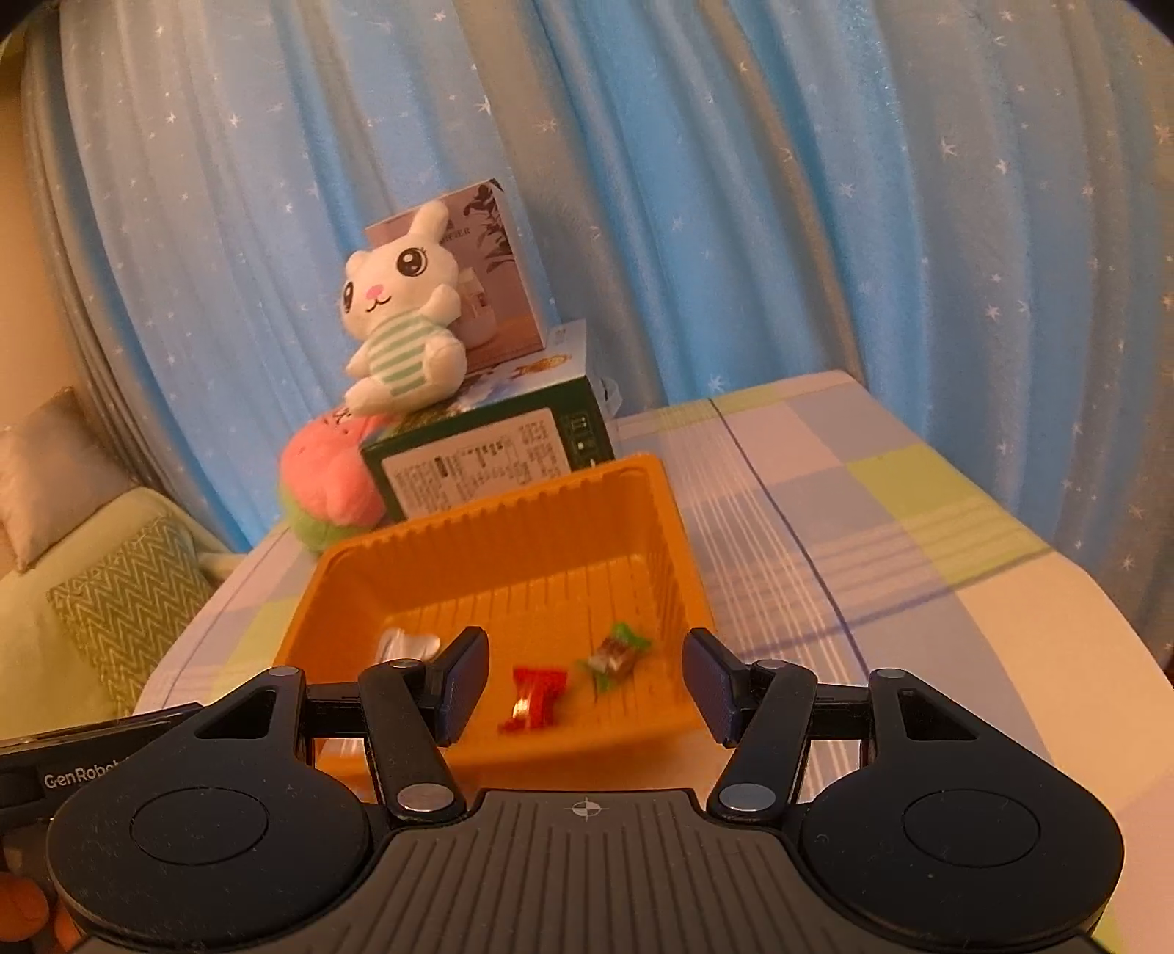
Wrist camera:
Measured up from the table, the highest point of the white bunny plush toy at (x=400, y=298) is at eleven inches.
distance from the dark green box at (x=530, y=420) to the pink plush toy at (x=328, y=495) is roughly nine inches
